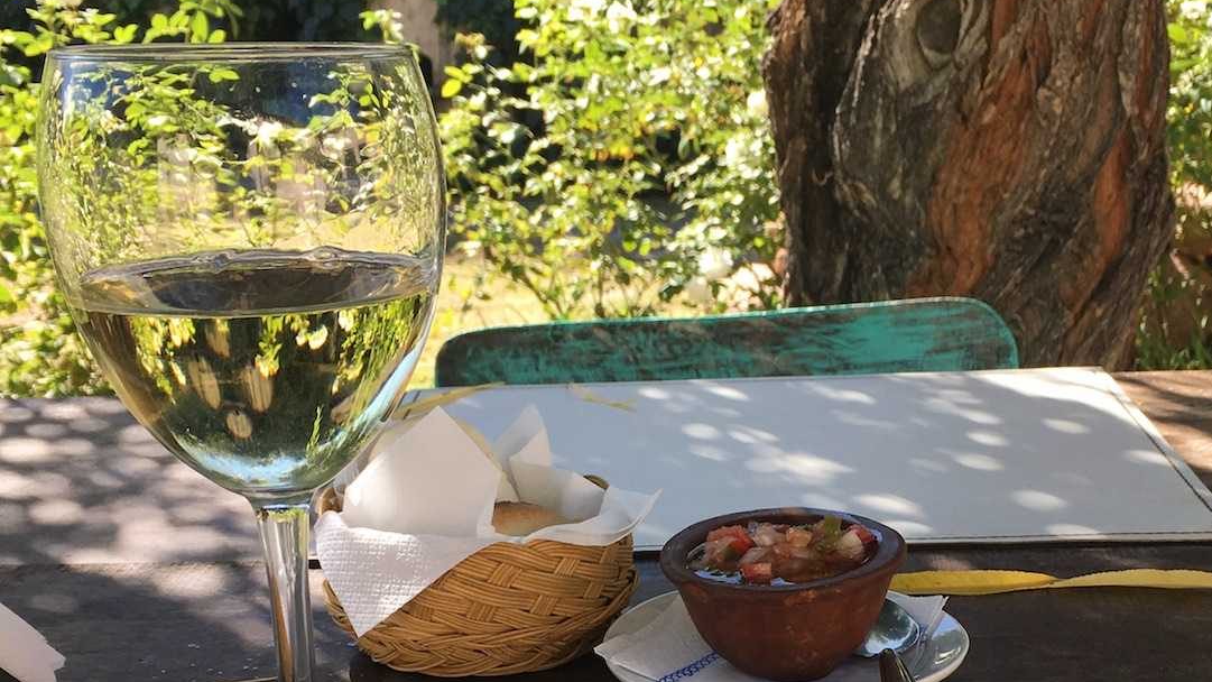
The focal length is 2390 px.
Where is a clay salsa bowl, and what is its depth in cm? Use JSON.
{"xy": [783, 609], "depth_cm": 88.1}
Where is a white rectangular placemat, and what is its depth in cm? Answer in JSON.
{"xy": [882, 449], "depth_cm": 122.3}
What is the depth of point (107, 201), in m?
0.733
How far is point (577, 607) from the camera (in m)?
0.938
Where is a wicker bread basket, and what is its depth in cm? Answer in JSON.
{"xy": [500, 607], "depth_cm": 92.3}
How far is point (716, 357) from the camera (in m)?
1.484
